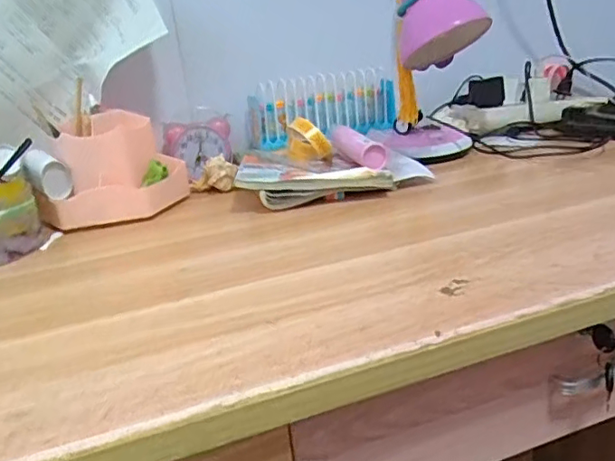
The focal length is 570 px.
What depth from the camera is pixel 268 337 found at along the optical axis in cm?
39.5

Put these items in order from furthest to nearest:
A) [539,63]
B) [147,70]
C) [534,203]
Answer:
[539,63] > [147,70] > [534,203]

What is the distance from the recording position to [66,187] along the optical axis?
2.286 feet

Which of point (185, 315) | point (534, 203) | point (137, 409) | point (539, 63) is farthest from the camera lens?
point (539, 63)

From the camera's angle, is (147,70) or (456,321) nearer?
(456,321)

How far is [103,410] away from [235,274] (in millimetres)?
193

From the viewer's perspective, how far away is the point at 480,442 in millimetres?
453

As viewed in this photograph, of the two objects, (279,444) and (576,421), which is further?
(576,421)

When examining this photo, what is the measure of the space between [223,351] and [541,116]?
76.2 cm

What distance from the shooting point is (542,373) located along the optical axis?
1.472 ft

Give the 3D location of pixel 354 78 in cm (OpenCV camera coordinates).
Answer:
(7.3, -23.8, 89.3)

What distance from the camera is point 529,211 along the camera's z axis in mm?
581

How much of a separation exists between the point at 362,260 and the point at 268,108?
0.43 meters

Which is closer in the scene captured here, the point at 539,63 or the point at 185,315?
the point at 185,315

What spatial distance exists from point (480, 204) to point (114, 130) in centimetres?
42.7

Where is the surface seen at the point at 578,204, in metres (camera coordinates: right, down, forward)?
(0.276, -0.026, 0.583)

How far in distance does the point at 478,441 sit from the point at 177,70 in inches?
25.20

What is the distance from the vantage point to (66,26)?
30.49 inches

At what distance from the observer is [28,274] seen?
0.56 meters

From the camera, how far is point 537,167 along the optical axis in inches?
28.87

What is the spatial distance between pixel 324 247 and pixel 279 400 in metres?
0.23

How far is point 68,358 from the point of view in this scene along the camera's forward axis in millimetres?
396

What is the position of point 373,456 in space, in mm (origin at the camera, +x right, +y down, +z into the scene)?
(48, 165, 419)
